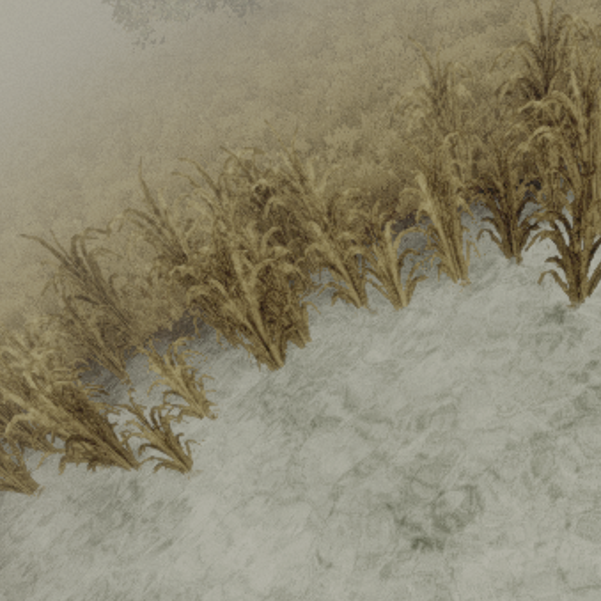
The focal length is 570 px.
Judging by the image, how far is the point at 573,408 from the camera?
470cm

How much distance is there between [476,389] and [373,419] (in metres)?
1.02

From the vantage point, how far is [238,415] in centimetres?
629

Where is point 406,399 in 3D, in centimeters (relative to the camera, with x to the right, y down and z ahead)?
(106, 101, 551)

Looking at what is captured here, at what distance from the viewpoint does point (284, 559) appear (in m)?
4.61

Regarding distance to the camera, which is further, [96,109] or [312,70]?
[96,109]

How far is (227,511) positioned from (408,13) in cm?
1155

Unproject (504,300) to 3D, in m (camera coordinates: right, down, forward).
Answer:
(2.14, 0.04, 6.02)

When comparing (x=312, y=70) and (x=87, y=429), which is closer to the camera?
(x=87, y=429)

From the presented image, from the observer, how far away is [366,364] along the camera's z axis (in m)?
6.10

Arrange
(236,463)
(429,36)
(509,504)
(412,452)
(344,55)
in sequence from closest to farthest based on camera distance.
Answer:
1. (509,504)
2. (412,452)
3. (236,463)
4. (429,36)
5. (344,55)

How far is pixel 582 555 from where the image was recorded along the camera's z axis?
3.74m

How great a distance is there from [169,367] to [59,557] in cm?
235

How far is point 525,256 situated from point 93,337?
525 centimetres

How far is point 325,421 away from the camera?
571 cm

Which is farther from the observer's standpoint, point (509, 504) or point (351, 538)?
point (351, 538)

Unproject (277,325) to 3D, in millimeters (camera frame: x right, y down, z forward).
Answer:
(-242, 306, 6105)

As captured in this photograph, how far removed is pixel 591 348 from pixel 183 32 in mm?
27683

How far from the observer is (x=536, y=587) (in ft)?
12.0

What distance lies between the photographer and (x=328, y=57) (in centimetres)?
1407

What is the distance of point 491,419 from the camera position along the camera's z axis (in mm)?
4938

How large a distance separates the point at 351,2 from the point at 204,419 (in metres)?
13.7

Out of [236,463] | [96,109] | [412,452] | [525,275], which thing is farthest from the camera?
[96,109]
